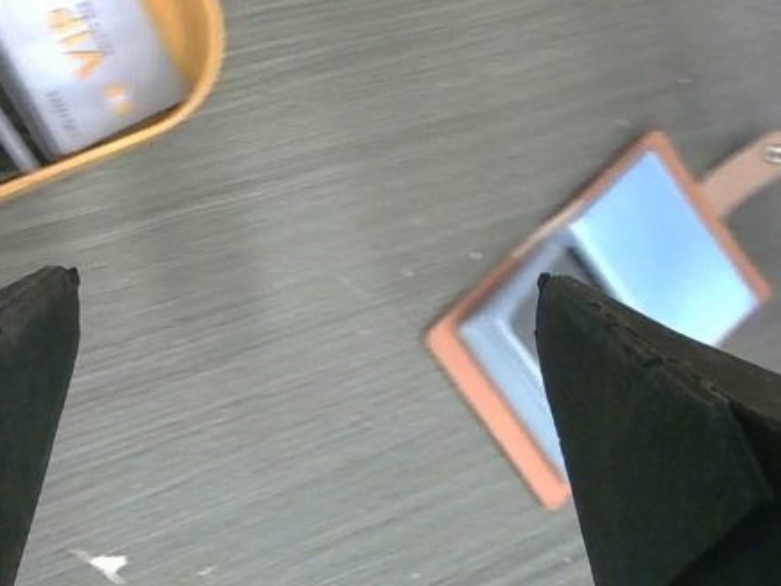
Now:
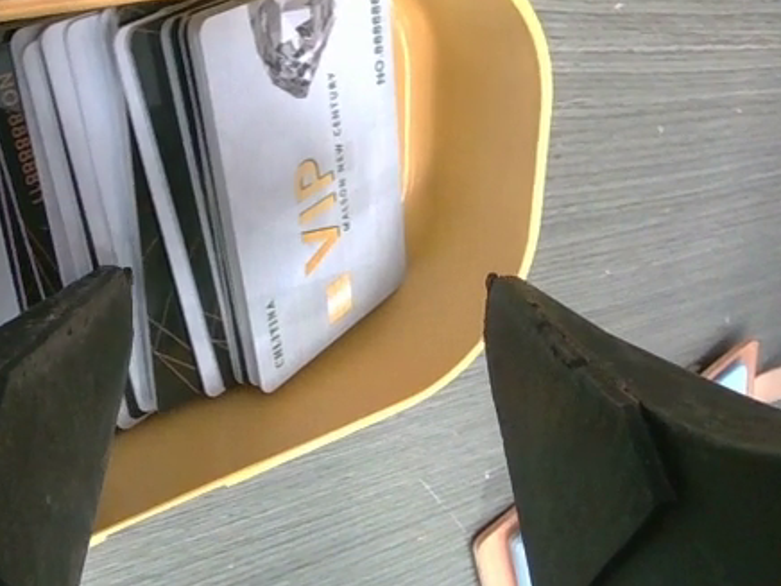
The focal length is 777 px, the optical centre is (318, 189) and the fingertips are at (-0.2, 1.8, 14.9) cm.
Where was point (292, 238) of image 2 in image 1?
[57, 55]
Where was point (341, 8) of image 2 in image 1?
out of view
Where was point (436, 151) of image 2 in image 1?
[178, 6]
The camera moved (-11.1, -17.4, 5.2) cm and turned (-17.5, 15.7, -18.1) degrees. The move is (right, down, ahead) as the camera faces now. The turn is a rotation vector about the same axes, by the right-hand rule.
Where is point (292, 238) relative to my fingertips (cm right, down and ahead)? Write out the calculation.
Match in image 1: (57, 55)
Lens distortion: small
Without the rotation = (57, 55) rotated by (17.5, -15.7, 18.1) degrees = (-149, -394)
Shift in y = -394 - 238 = -632 px
Pixels from centre = -394 - 189 = -583 px
Depth = (focal length * move down - pixels from centre * move ahead) / shift = (777 * (-17.4) - (-583) * 5.2) / (-632) = (-13519.8 - (-3031.6)) / (-632) = -10488.2 / (-632) = 16.6 cm
Right of the camera = (x - centre x) * depth / focal length = (292 - 318) * 16.6 / 777 = -0.6 cm
Down from the camera = (y - centre y) * depth / focal length = (238 - 189) * 16.6 / 777 = 1.0 cm
Offset = (right, down, depth) - fingertips = (-0.6, 1.0, 16.6) - (-0.2, 1.8, 14.9) = (-0.4, -0.8, 1.7) cm
Would closing now pinch that exact spot? no
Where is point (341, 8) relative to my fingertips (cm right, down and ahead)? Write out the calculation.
Match in image 1: out of view, so can't triangulate
Estimated depth: about 14.9 cm
Right of the camera = (x - centre x) * depth / focal length = (341 - 318) * 14.9 / 777 = 0.4 cm
Down from the camera = (y - centre y) * depth / focal length = (8 - 189) * 14.9 / 777 = -3.5 cm
Offset = (right, down, depth) - fingertips = (0.4, -3.5, 14.9) - (-0.2, 1.8, 14.9) = (0.6, -5.3, 0.0) cm
Would closing now pinch that exact spot? no
